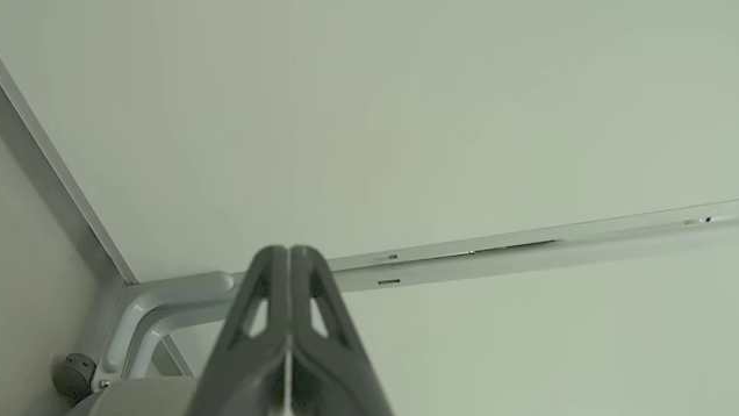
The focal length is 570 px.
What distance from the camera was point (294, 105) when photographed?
671mm

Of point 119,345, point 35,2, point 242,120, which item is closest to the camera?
point 35,2

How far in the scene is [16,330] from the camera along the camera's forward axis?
64.5 centimetres

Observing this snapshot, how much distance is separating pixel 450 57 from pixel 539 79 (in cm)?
10.4

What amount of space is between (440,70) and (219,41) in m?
0.246

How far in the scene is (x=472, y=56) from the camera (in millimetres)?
653

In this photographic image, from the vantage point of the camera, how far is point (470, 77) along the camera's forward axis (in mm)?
669

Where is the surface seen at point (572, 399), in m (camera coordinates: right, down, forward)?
(0.363, 0.347, 1.087)

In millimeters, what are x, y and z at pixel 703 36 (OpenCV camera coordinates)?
(341, -176, 652)

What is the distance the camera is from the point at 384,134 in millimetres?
708

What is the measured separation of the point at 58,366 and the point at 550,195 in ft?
2.274

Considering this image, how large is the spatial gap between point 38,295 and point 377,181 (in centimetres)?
47.3

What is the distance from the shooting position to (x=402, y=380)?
1.036 m

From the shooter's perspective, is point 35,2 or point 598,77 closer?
point 35,2

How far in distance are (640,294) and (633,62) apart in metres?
0.393

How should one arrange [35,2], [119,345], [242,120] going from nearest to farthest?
[35,2] < [242,120] < [119,345]

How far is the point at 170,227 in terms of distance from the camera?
77.5 centimetres

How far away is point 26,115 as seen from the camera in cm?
64.3

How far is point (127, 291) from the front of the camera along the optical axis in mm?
832

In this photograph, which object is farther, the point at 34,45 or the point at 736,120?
the point at 736,120

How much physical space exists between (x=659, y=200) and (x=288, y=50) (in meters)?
0.512

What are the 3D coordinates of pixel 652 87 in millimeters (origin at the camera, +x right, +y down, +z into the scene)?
(308, -132, 689)

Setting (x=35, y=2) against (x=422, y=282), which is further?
(x=422, y=282)
